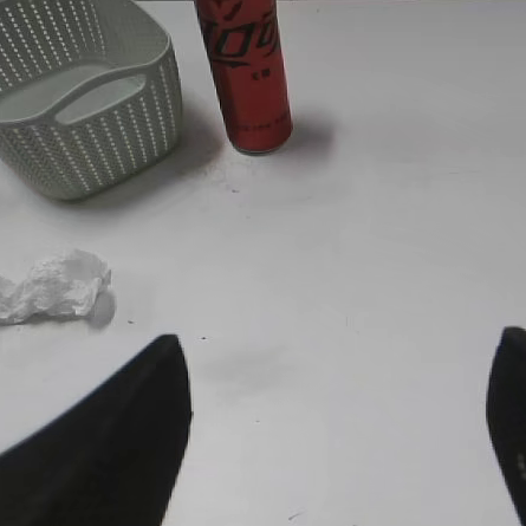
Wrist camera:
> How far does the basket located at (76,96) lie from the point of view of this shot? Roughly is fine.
The estimated depth of the basket located at (76,96) from the camera is 0.38 m.
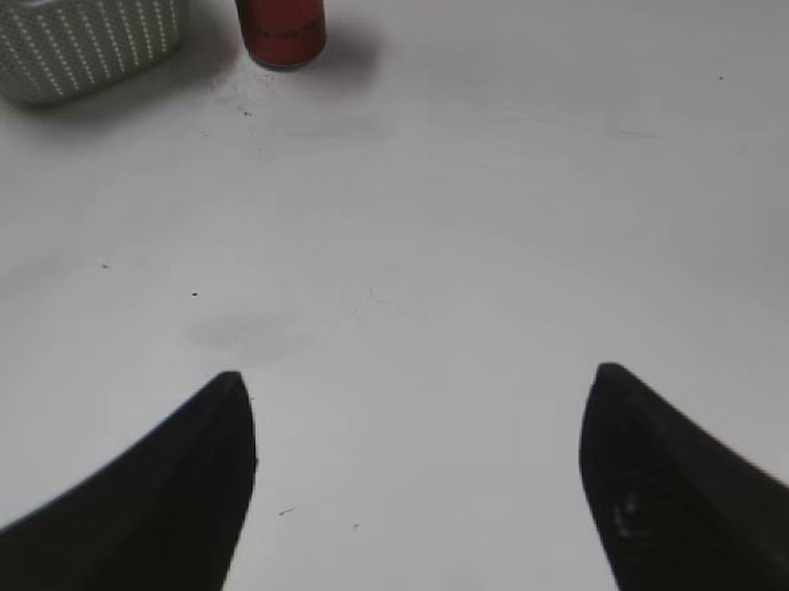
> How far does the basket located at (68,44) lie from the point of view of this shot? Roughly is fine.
The estimated depth of the basket located at (68,44) from the camera is 0.37 m.
